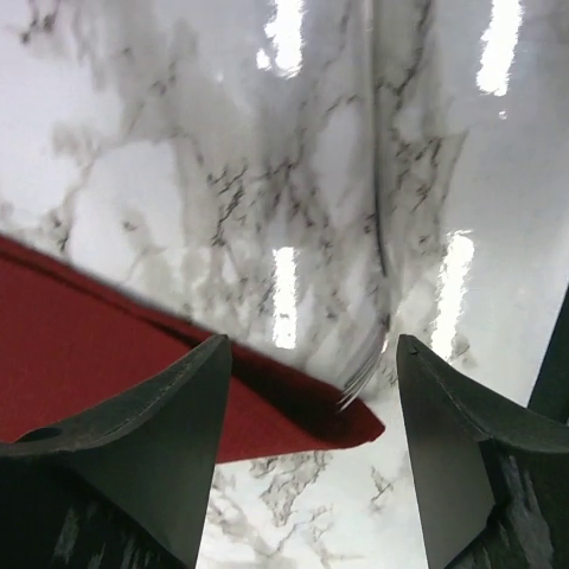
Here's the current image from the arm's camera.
Question: What lateral correction lines the TCP up with the dark red napkin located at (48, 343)? Tell me briefly.
Answer: Something like 0.122 m left.

Question: What's the remaining forward stroke to the dark red napkin? Tell me briefly.
Answer: Around 0.035 m to go.

